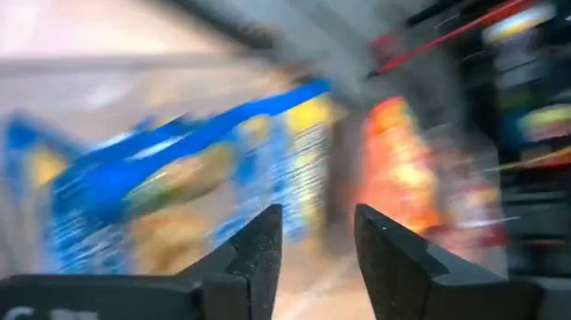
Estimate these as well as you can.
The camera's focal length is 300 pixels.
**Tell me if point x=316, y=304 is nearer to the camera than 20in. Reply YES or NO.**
YES

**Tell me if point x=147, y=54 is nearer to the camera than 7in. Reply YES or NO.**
NO

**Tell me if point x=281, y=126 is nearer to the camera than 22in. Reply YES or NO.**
YES

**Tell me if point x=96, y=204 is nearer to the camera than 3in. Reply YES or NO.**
NO

